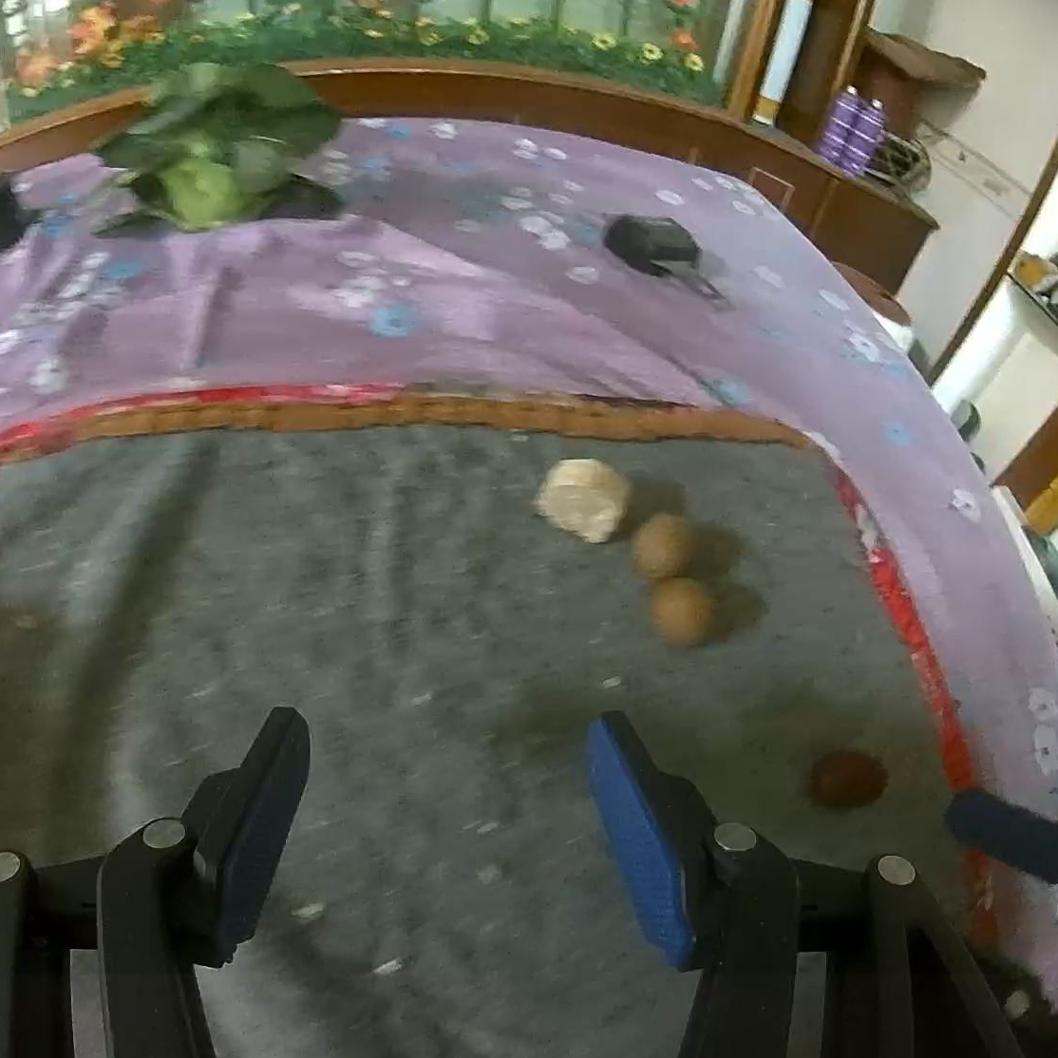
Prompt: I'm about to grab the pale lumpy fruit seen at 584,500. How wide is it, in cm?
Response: 2.9 cm

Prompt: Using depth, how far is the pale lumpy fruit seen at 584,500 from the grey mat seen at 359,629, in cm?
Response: 8.1 cm

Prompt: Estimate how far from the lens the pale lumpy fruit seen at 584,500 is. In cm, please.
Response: 18.2 cm

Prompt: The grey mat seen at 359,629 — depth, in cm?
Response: 16.9 cm

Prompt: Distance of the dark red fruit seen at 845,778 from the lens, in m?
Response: 0.141 m

